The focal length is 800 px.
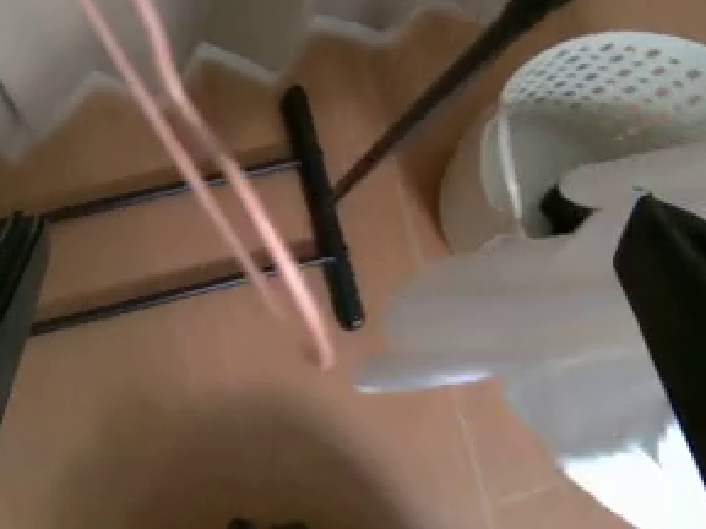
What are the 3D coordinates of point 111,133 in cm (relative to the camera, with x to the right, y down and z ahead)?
(-39.7, -21.5, 127.6)

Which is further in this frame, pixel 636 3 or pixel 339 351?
pixel 636 3

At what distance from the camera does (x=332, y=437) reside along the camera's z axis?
4.213ft

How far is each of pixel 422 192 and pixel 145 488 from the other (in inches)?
26.19

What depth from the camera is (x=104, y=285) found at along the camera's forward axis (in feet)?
4.057

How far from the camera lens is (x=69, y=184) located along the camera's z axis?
1.246m

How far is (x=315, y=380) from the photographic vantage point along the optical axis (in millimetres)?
1293

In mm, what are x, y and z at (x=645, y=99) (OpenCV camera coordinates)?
(450, -257, 1293)

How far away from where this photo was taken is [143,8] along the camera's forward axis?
948 mm

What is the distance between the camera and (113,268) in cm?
124.4

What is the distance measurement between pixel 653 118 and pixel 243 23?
66.2cm

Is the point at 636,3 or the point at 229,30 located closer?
the point at 229,30

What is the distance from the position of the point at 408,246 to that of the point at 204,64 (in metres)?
0.459

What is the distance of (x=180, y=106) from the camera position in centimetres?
126.9

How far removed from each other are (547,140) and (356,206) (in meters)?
0.352

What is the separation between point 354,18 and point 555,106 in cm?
36.6

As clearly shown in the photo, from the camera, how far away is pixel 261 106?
1344mm

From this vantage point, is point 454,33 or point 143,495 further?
point 454,33

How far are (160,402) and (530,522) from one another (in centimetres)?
63.3

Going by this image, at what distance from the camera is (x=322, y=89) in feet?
4.513

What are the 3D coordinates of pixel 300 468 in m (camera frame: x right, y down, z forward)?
(-0.087, 0.325, 1.264)
